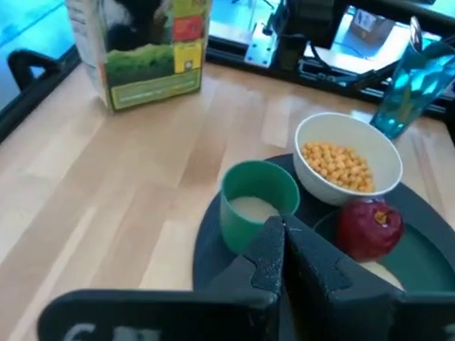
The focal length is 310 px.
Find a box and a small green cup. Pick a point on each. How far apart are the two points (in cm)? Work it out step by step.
Box: at (141, 37), depth ~ 42.3 cm
Small green cup: at (258, 179), depth ~ 35.1 cm
Difference across the image ~ 25.3 cm
Depth difference = 42.3 - 35.1 = 7.2 cm
Total distance = sqrt(difference across the image**2 + depth difference**2) = sqrt(25.3**2 + 7.2**2) = 26.3 cm
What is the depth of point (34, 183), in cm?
38.0
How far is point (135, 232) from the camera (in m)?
0.36
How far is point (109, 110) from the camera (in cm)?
47.4
